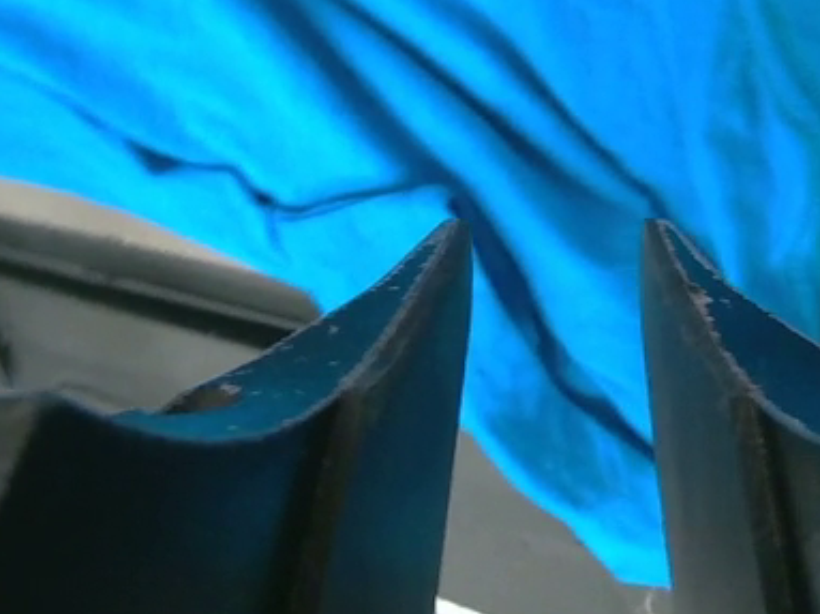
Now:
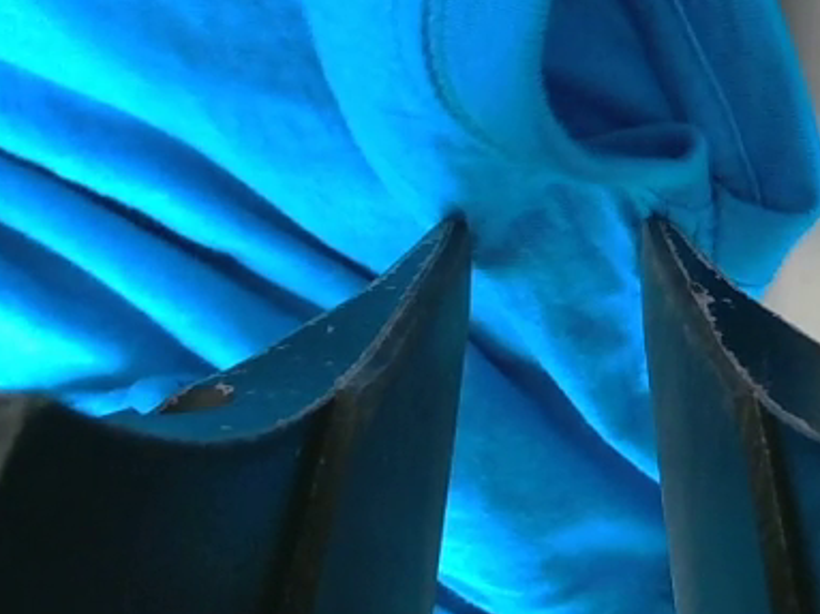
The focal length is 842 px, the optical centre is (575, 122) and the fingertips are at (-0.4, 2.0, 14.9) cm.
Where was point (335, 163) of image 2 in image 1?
[605, 50]
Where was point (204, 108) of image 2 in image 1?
[525, 2]
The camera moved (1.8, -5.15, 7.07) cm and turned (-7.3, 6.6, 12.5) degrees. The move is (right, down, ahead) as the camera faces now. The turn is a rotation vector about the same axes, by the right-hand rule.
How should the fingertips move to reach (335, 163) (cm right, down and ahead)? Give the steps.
Same point in image 1: (605, 50)
Lens distortion: small
With the camera's turn undone = (605, 50) rotated by (7.3, -6.6, -12.5) degrees = (480, -54)
Parallax in y = -54 - 163 = -217 px
Pixels from centre = -54 - 122 = -176 px
Depth = (focal length * move down - pixels from centre * move ahead) / parallax = (842 * (-5.15) - (-176) * 7.07) / (-217) = (-4336.3 - (-1244.32)) / (-217) = -3091.98 / (-217) = 14.2 cm
Right of the camera = (x - centre x) * depth / focal length = (335 - 575) * 14.2 / 842 = -4.0 cm
Down from the camera = (y - centre y) * depth / focal length = (163 - 122) * 14.2 / 842 = 0.7 cm
From the fingertips = (right, down, depth) - fingertips = (-4.0, 0.7, 14.2) - (-0.4, 2.0, 14.9) = (-3.6, -1.3, -0.7) cm
Is that point where the fingertips would close? maybe
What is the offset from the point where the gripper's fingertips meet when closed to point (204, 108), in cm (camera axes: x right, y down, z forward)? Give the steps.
Same point in image 1: (525, 2)
Lens distortion: small
With the camera's turn undone = (525, 2) rotated by (7.3, -6.6, -12.5) degrees = (387, -87)
Parallax in y = -87 - 108 = -195 px
Pixels from centre = -87 - 122 = -209 px
Depth = (focal length * move down - pixels from centre * move ahead) / parallax = (842 * (-5.15) - (-209) * 7.07) / (-195) = (-4336.3 - (-1477.63)) / (-195) = -2858.67 / (-195) = 14.7 cm
Right of the camera = (x - centre x) * depth / focal length = (204 - 575) * 14.7 / 842 = -6.5 cm
Down from the camera = (y - centre y) * depth / focal length = (108 - 122) * 14.7 / 842 = -0.2 cm
From the fingertips = (right, down, depth) - fingertips = (-6.5, -0.2, 14.7) - (-0.4, 2.0, 14.9) = (-6.1, -2.2, -0.2) cm
Is that point where the fingertips would close? no
